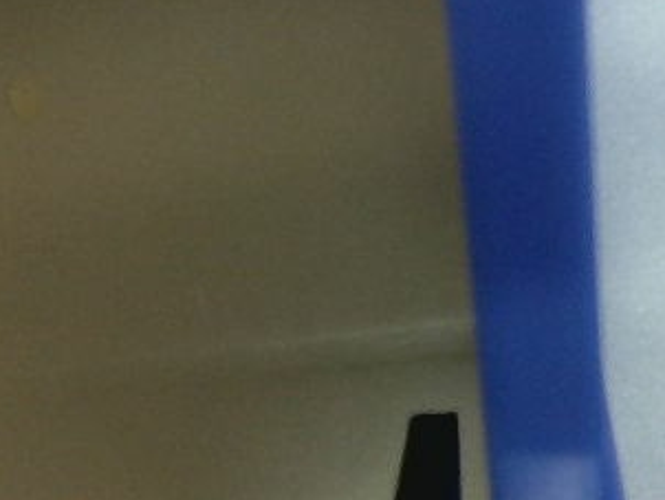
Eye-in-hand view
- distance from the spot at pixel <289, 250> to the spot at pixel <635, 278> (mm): 80
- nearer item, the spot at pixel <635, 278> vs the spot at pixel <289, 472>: spot at pixel <635, 278>
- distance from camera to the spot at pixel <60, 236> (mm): 250
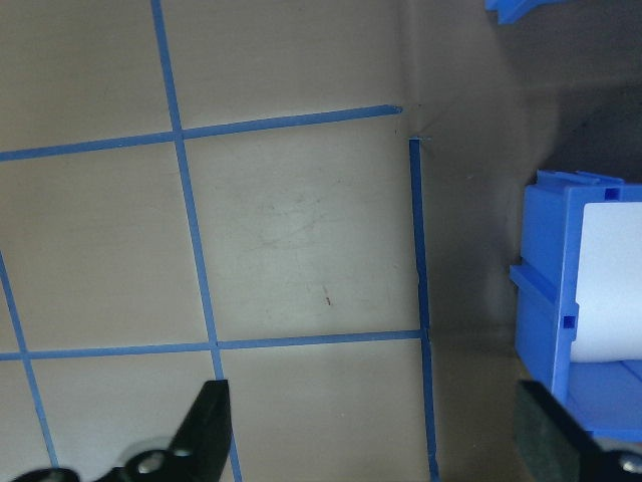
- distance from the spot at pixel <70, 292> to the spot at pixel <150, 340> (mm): 108
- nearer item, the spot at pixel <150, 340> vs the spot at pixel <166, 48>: spot at pixel <166, 48>
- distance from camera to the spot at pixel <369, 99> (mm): 454
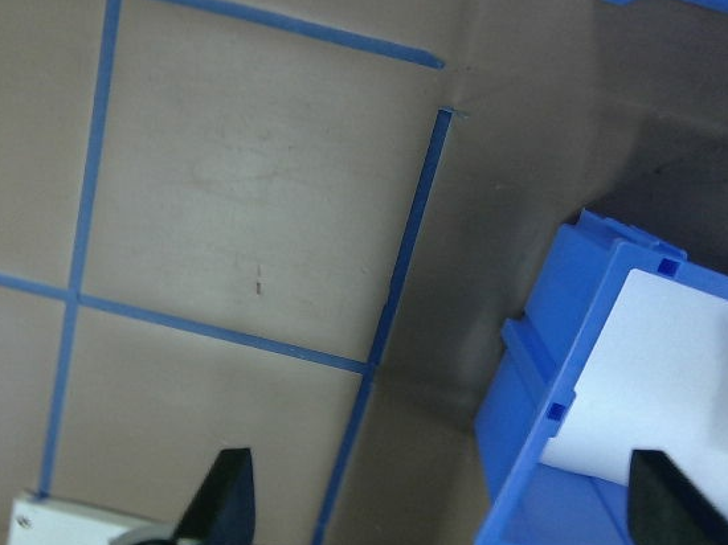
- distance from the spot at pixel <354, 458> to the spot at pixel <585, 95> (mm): 331
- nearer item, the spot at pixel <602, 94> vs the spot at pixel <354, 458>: spot at pixel <602, 94>
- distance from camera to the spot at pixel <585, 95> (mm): 420
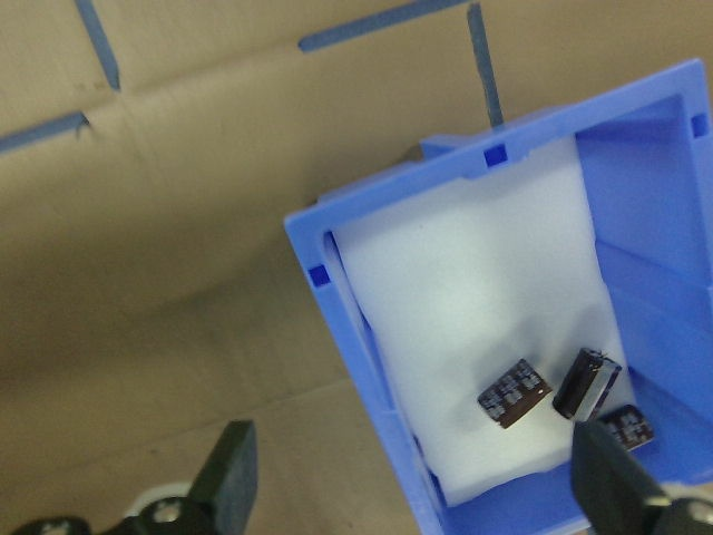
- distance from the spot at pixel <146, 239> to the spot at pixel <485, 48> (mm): 291
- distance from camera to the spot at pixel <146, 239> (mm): 394
